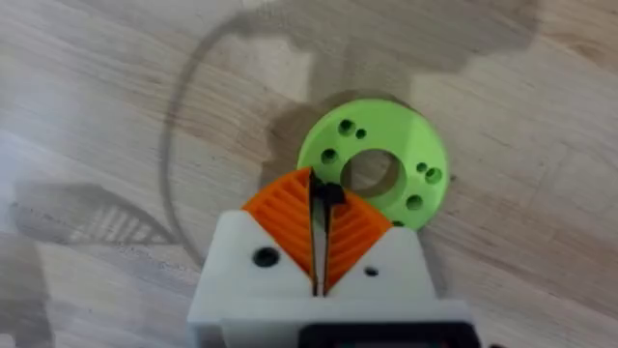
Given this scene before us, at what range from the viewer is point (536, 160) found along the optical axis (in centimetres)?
21.9

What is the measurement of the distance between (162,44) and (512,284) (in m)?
0.275

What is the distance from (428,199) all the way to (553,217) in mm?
95

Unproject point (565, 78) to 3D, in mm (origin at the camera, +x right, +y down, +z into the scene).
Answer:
(146, -52, 204)

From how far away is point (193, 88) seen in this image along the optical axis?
206 millimetres

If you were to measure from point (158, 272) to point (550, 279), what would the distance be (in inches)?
10.77

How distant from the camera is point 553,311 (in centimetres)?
25.5

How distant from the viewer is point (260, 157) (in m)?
0.219

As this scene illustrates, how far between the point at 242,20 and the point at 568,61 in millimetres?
185

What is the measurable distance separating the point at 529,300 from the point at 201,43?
27.8 cm

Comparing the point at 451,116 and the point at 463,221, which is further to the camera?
the point at 463,221

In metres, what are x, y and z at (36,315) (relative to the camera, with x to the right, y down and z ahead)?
(-0.202, 0.107, 0.258)

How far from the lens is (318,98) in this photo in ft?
0.681

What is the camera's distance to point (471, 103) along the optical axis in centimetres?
20.9

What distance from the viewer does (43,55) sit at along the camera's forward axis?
20.1 cm

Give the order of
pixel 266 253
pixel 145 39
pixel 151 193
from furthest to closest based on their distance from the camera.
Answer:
pixel 151 193 → pixel 145 39 → pixel 266 253

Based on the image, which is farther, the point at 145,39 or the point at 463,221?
the point at 463,221

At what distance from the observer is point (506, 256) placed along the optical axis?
241mm

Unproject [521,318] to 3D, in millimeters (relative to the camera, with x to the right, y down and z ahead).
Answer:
(152, 109, 257)

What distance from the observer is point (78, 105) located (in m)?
0.210

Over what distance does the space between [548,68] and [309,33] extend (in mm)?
138

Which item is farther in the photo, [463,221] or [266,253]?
[463,221]

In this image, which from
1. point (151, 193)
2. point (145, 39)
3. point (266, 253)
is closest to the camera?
point (266, 253)
